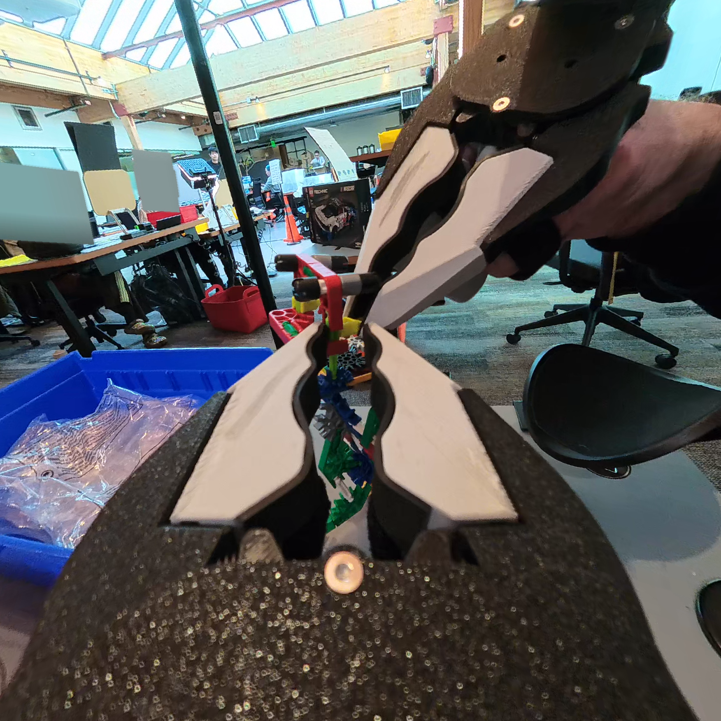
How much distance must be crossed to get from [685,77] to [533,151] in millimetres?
3594

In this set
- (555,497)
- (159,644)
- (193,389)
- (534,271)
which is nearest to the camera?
(159,644)

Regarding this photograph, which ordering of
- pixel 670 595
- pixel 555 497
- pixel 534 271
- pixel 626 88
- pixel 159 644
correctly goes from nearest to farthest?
pixel 159 644 → pixel 555 497 → pixel 626 88 → pixel 534 271 → pixel 670 595

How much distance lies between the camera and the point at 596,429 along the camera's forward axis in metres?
0.223

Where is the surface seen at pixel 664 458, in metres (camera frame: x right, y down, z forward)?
(0.250, 0.081, 0.283)

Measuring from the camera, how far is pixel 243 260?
395.4cm

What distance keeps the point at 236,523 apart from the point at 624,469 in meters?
0.326

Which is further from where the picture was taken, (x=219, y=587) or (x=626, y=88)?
(x=626, y=88)

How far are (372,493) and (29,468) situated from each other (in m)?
0.333

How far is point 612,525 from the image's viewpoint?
242 millimetres

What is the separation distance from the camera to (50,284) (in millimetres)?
1718

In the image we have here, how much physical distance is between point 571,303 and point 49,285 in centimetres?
305.7

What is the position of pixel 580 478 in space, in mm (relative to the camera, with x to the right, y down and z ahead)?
(178, 97, 277)

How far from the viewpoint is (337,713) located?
0.039 m

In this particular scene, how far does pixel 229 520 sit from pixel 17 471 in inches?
12.65

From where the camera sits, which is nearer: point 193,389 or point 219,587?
point 219,587

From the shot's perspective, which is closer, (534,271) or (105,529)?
(105,529)

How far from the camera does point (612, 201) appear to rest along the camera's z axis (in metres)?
0.163

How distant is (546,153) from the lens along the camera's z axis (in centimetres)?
12.7

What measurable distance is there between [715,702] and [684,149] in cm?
26.2

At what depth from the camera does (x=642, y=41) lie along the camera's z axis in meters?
0.117

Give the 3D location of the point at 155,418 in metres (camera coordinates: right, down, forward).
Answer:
(-0.202, 0.057, 0.318)

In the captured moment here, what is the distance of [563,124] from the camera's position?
12.7cm
